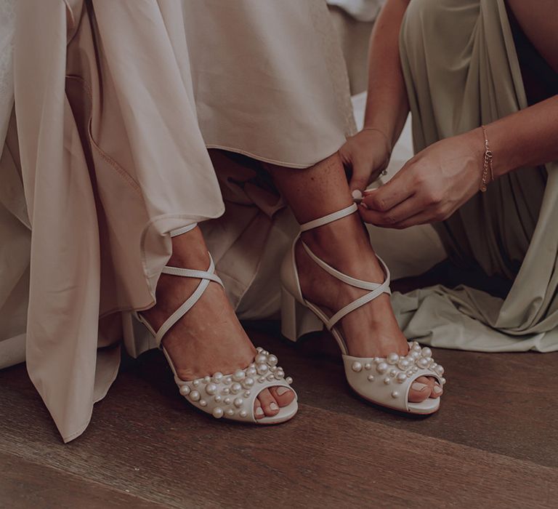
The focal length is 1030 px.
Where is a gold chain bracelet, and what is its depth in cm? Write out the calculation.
Pixel: (487, 163)
Opposite edges: (484, 126), (485, 191)
Apparent size = √((485 - 484)² + (191 - 126)²) = 65 px
Real size ≈ 6.7 cm
Depth = focal length × real size / apparent size = 1030 × 6.7 / 65 = 106.2 cm
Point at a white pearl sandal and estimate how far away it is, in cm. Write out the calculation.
Pixel: (358, 369)
Opposite edges: (287, 253), (423, 413)
Apparent size = √((423 - 287)² + (413 - 253)²) = 210 px
Real size ≈ 20.3 cm
Depth = focal length × real size / apparent size = 1030 × 20.3 / 210 = 99.6 cm
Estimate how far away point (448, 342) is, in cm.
110.3
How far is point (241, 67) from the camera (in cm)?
98.5
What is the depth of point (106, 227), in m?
1.002
